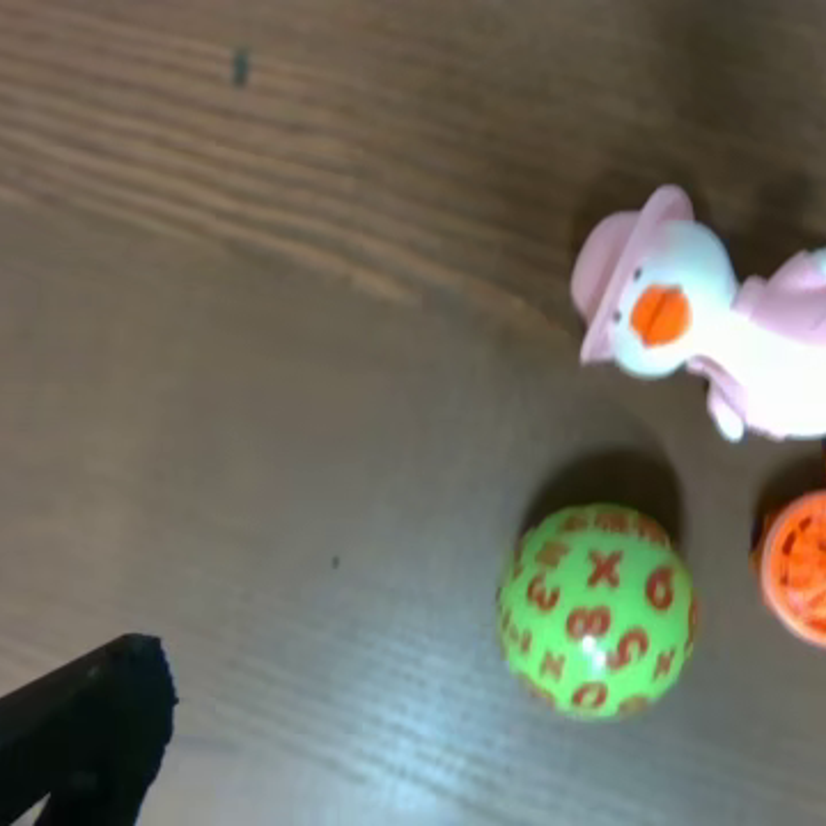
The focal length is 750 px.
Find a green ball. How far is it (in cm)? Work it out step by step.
Position in the image: (597, 604)
Edges: (596, 505), (596, 717)
Apparent size = 717 − 505 = 212 px
Physical size ≈ 6.3 cm
Distance from the camera = focal length × physical size / apparent size = 750 × 6.3 / 212 = 22.3 cm
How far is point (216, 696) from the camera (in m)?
0.283
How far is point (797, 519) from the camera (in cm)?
25.3
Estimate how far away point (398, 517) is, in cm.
28.3
